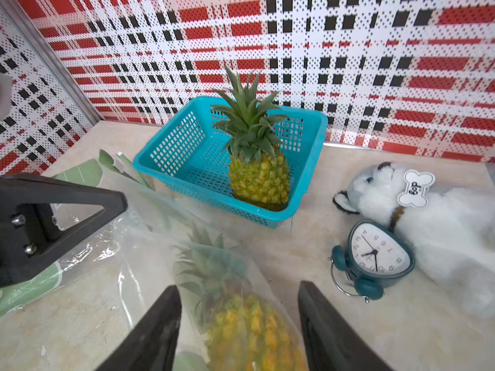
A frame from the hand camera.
Prompt: Looking at the picture, is the plush dog to the right or to the left of the fingertips?
Response: right

Prompt: Horizontally, is the gripper to the left or right of the pineapple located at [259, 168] in the frame?
Response: left

Prompt: If the robot picked up the teal clock, which horizontal direction would it need to carry it to reach the pineapple?
Response: left

Prompt: Considering only the image's vertical axis, to reach the teal clock, which way does the pineapple need to move?
Response: down

